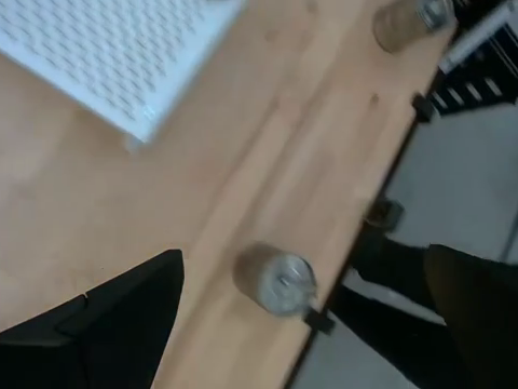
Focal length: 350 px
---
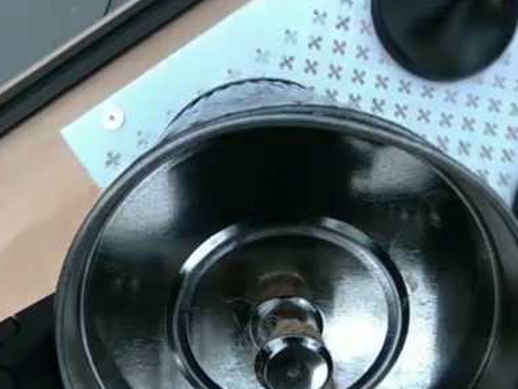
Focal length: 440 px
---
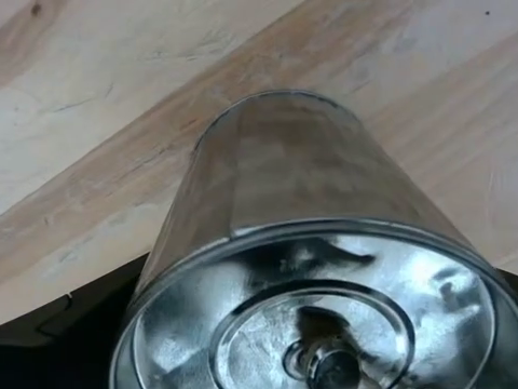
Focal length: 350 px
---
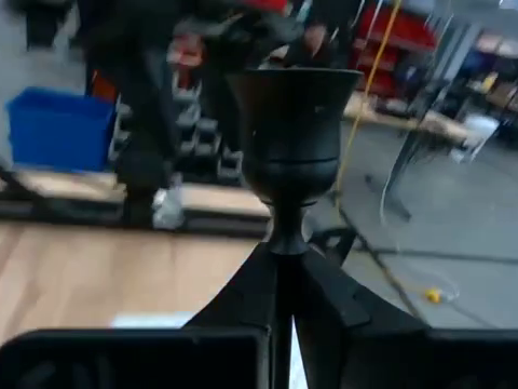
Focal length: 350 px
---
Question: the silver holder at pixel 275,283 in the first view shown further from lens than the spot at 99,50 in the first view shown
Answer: Yes

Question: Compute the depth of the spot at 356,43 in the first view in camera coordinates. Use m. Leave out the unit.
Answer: 0.557

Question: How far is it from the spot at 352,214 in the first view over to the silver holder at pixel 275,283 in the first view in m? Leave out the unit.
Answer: 0.216

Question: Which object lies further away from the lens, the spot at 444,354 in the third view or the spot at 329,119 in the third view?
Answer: spot at 329,119 in the third view

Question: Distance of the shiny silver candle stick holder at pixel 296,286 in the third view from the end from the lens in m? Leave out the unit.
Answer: 0.073

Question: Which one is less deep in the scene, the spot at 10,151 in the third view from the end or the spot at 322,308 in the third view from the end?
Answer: spot at 322,308 in the third view from the end

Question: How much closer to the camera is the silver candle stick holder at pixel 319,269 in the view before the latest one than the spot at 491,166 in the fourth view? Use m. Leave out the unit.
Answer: 5.035

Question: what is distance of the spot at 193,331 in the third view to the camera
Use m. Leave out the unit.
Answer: 0.066

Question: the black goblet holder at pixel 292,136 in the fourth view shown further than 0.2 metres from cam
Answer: No

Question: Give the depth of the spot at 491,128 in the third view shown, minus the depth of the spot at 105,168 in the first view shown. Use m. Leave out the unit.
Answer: -0.276

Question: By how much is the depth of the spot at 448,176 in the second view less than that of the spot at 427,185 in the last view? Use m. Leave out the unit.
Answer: 3.654

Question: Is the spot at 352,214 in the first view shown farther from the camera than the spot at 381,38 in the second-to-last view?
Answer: Yes

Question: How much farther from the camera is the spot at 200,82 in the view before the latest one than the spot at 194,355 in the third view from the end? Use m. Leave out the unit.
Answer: 0.048

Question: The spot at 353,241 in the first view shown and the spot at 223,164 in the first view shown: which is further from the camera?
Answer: spot at 353,241 in the first view shown

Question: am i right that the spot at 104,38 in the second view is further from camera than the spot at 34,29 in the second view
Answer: No

